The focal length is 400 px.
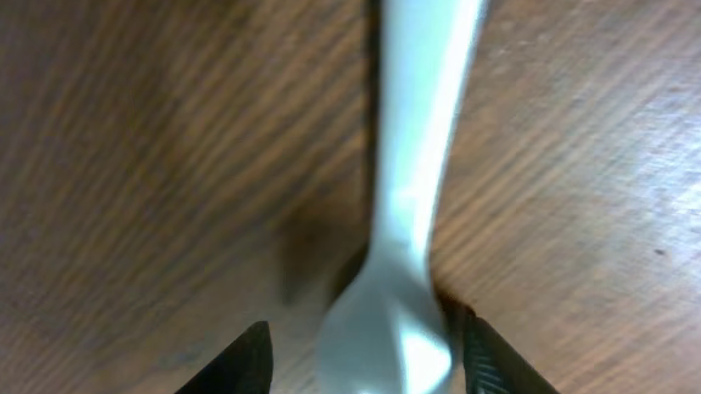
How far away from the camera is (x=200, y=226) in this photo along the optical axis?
0.327ft

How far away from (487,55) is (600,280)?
0.06m

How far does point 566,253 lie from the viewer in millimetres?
86

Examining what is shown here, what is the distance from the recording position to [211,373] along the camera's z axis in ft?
0.22

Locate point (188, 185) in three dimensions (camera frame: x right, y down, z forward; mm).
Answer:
(-40, -3, 97)

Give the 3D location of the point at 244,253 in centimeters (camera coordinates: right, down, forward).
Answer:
(-2.7, 1.4, 10.0)

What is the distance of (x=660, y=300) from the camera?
3.38 inches

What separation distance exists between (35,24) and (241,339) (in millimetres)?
86

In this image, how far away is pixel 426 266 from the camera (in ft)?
0.30

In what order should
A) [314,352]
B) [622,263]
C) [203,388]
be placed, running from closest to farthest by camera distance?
[203,388] → [622,263] → [314,352]

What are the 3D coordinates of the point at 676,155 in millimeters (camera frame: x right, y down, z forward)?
(65, -8, 77)

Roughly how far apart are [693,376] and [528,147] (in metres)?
0.07

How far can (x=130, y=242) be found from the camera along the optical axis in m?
0.10

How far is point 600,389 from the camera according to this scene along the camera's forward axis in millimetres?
95

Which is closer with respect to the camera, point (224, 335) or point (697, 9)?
point (697, 9)

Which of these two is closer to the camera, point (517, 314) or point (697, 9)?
point (697, 9)

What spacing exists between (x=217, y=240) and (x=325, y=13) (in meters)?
0.06

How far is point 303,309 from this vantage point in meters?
0.10

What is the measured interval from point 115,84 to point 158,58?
0.043ft

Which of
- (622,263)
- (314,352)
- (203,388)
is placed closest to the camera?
(203,388)

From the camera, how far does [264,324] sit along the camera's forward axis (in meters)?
0.09

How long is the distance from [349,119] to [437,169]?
2.2 centimetres

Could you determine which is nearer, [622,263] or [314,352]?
[622,263]
